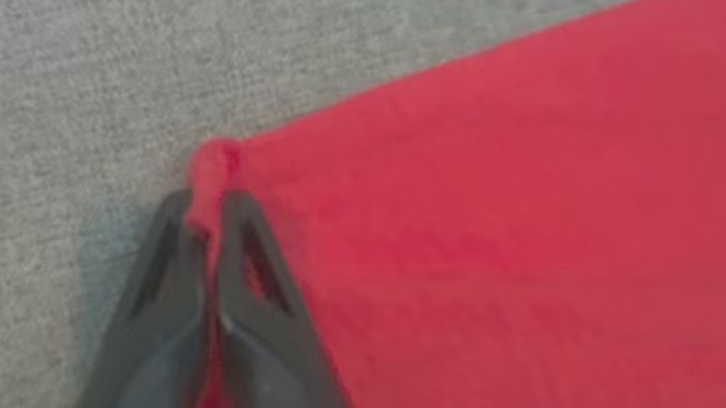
From where this photo was taken, how far away is point (112,191), in centimeters?
Answer: 9.2
How far from the camera would you say point (569,208) is, in centimeters?
Answer: 11.2
Point (356,208) is how far from the camera, in centimeters?
Answer: 10.3
Quick one: depth of point (492,241), in centimeters?
Answer: 10.8
